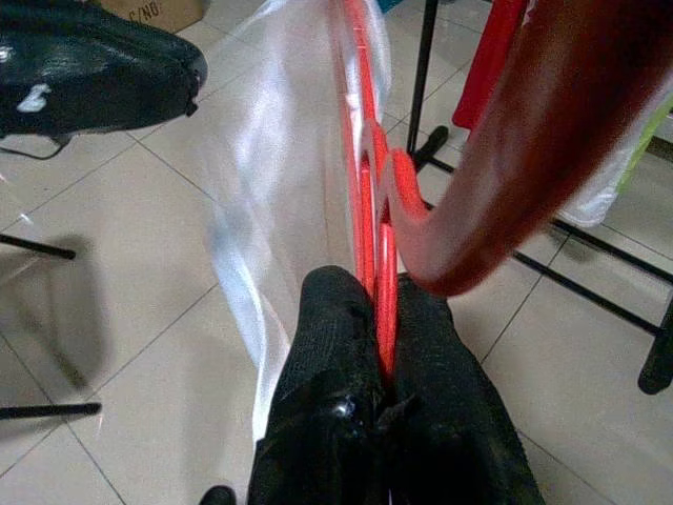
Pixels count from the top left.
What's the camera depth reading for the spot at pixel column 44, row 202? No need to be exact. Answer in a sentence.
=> I'd say 1119 millimeters.
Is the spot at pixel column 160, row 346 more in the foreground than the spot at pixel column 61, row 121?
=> no
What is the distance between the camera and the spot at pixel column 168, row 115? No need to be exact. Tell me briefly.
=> Somewhere near 105 millimeters.
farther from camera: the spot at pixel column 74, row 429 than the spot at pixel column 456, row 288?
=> yes
